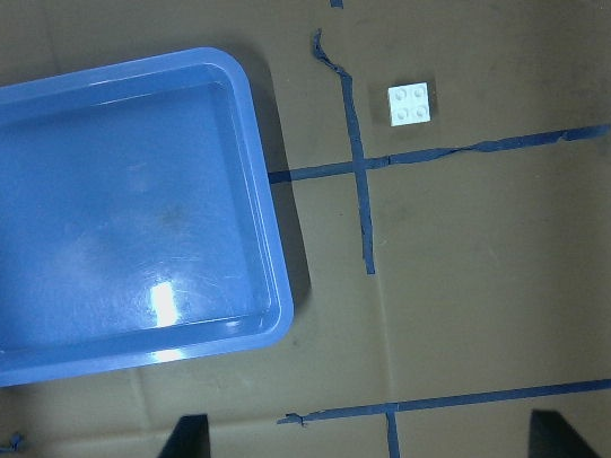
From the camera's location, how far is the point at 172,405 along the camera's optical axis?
1.734ft

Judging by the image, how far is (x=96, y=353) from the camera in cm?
50.5

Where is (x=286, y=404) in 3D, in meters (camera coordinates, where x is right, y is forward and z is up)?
(-0.019, 0.517, -0.173)

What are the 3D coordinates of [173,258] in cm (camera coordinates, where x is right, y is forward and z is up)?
(-12.4, 49.8, -2.8)

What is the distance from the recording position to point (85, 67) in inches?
18.55

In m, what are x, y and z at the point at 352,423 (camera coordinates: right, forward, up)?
(0.047, 0.515, -0.192)

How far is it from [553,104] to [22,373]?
1.784 feet

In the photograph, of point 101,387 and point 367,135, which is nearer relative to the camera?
point 367,135

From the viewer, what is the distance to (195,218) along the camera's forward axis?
1.602 feet

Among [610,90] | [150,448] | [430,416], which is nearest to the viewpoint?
[610,90]

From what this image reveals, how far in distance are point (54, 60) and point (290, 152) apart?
8.77 inches

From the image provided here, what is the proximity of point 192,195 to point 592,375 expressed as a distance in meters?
0.41

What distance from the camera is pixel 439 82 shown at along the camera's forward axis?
17.56 inches

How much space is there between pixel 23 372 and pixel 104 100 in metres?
0.27

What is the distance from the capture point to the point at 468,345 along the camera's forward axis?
489 mm

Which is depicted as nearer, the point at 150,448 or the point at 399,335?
the point at 399,335

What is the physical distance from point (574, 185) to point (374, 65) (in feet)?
0.67

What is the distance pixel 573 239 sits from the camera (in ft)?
1.51

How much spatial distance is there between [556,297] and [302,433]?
0.910 feet

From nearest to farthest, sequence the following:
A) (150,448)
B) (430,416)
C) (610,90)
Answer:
1. (610,90)
2. (430,416)
3. (150,448)

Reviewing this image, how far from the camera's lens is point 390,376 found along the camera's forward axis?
50.1cm

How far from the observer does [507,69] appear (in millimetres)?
439
